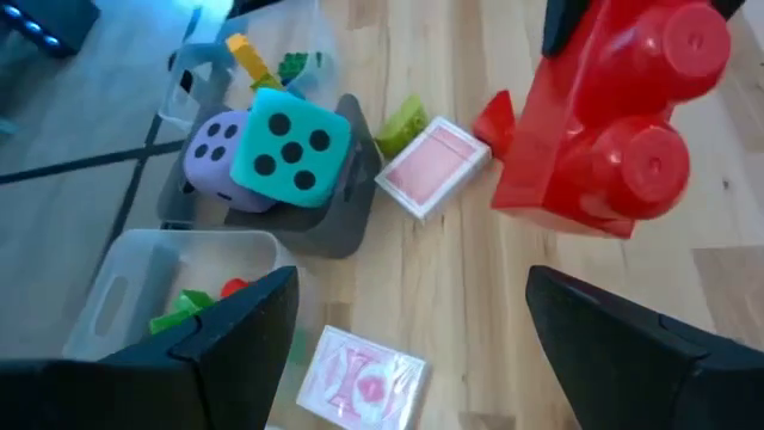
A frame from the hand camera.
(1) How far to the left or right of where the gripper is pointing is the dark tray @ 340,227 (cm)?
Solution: Left: 4.8 cm.
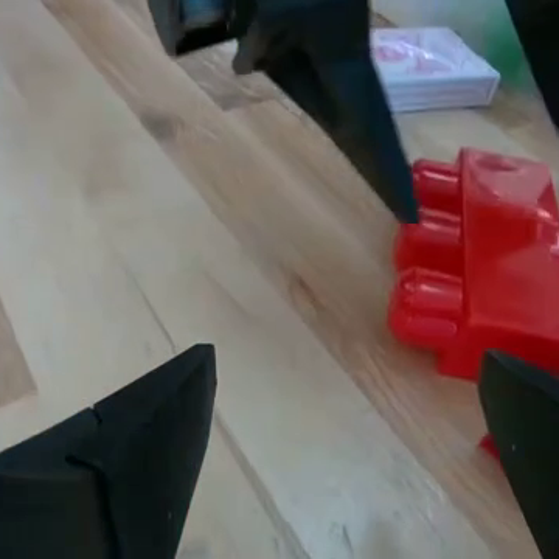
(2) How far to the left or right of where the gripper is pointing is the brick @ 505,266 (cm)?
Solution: Right: 5.8 cm.
